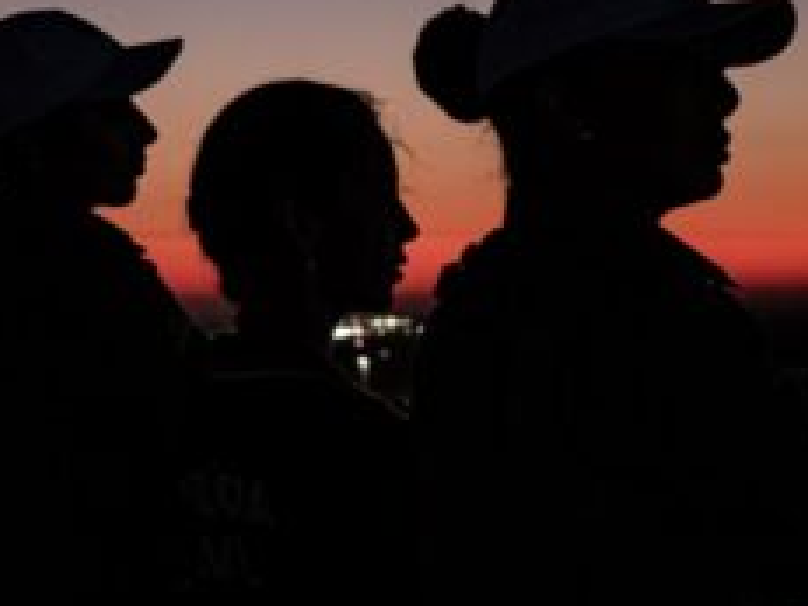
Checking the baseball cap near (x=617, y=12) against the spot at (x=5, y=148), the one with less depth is the baseball cap near (x=617, y=12).
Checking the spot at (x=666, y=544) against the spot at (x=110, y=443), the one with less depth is the spot at (x=666, y=544).
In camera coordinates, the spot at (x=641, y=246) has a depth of 2.14 metres.
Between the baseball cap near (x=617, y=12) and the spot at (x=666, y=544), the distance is 0.44 metres.
